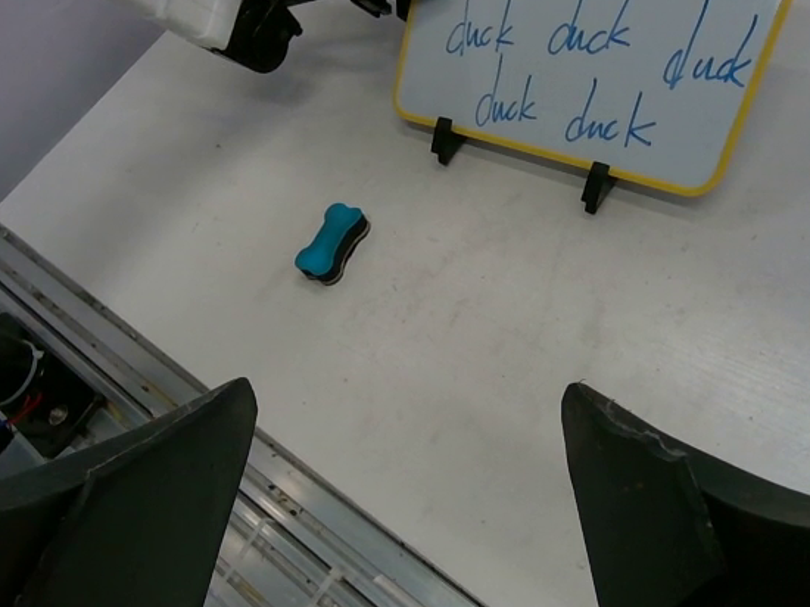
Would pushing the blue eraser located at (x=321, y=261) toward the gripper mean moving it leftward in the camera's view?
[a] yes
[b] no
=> [b]
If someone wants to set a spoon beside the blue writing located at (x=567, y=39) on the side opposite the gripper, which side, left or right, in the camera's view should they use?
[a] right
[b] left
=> [a]
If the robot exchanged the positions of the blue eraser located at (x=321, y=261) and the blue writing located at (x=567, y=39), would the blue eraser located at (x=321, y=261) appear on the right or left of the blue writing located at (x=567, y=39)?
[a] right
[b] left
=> [a]
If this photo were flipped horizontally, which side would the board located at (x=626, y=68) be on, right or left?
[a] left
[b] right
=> [a]
